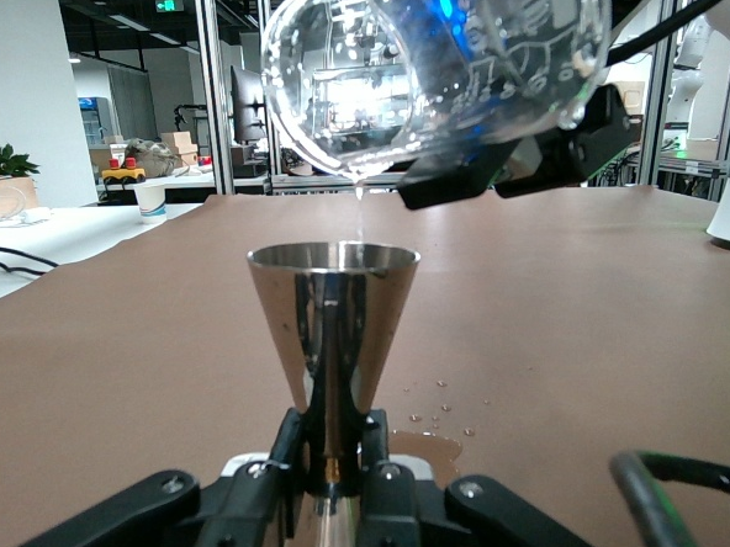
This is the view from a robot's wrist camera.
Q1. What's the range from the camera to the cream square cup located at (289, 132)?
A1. There isn't a cream square cup in this view.

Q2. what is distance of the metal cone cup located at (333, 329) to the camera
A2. The range from the camera to the metal cone cup located at (333, 329) is 11.5 cm.

